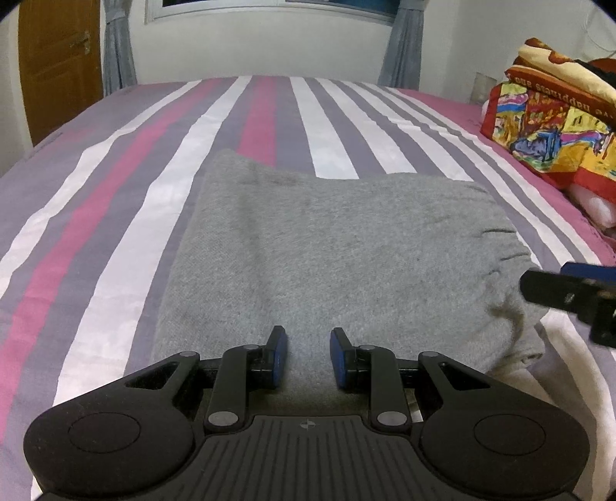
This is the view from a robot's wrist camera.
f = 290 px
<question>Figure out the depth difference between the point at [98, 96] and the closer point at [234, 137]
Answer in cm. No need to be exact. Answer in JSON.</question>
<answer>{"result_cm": 90}</answer>
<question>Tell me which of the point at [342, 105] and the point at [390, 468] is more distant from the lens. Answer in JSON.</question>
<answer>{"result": "point at [342, 105]"}</answer>
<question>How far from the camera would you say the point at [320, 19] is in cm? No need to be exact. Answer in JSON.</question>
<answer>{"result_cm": 132}</answer>
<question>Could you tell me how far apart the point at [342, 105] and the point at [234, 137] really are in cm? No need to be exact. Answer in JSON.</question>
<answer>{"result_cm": 36}</answer>
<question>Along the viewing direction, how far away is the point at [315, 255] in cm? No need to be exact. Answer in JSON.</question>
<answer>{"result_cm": 19}</answer>
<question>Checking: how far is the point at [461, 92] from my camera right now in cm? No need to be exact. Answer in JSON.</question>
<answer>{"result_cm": 153}</answer>
